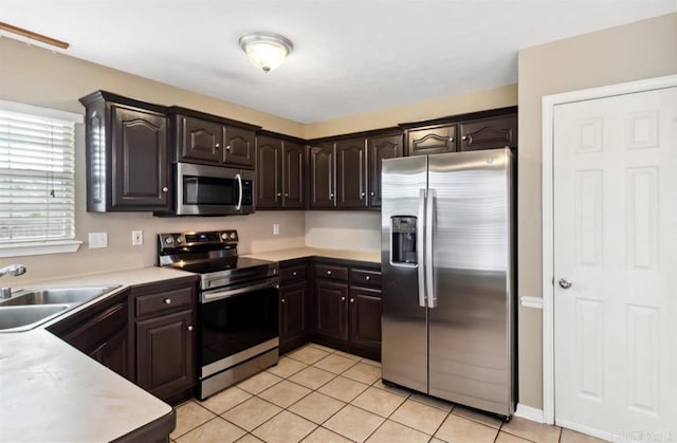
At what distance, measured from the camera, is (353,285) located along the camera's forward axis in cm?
337

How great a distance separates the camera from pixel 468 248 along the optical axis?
242 centimetres

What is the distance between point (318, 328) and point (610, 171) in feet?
9.05

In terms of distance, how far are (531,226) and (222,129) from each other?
8.27 feet

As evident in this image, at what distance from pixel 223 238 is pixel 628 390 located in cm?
322

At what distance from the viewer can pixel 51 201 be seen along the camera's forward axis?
2400 millimetres

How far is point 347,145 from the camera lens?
3785 millimetres

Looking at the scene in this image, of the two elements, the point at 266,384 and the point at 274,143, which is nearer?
the point at 266,384

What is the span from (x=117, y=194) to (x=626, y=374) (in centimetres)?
343

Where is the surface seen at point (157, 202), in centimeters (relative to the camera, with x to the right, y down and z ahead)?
(-137, -14, 269)

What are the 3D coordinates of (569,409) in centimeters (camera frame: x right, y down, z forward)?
(147, 119, 225)

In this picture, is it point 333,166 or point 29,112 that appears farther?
point 333,166

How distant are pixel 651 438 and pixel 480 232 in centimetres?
148

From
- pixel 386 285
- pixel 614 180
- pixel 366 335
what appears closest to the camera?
pixel 614 180

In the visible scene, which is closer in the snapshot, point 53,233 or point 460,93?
point 53,233

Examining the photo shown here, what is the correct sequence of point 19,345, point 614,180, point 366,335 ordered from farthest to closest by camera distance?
point 366,335
point 614,180
point 19,345

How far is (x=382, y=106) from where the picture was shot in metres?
3.70

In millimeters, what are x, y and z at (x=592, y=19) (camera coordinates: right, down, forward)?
(1455, -1155, 2027)

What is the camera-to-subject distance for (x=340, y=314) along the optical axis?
3473mm

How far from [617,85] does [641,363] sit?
1.62 meters

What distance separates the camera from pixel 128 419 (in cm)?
80

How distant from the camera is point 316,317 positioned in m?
3.66

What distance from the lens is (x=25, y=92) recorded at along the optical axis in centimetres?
229
